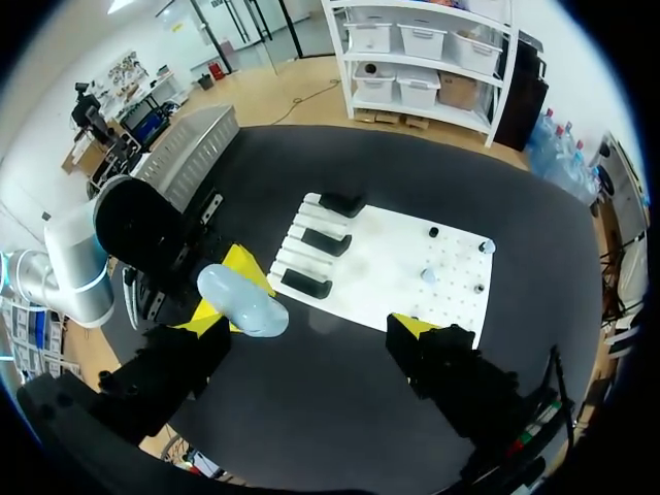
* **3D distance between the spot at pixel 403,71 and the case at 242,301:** 172.0 cm
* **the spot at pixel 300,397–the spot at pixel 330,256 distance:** 19.2 cm
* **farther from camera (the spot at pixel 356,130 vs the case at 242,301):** the spot at pixel 356,130
